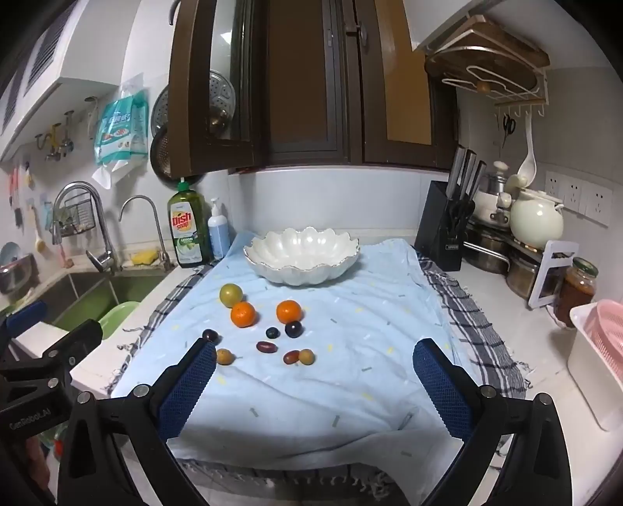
> How far is pixel (386, 74) from where the picture was taken?
0.570 m
> Is the distance from the camera to pixel (180, 397) smaller than the distance from the camera to pixel (180, 121)?
Yes
> I need the actual distance from pixel (386, 74) to pixel (180, 121), not the on-screen one.
0.646 m
> Find the depth of pixel (301, 352).
0.327 m
> Is the distance from the camera to pixel (297, 159) greater than the distance to pixel (127, 382)?
Yes
> I'd like the distance from the camera to pixel (425, 229).
0.627 m
> If I drew a straight line from pixel (425, 229) to pixel (180, 397), how long would it be?
0.684 m
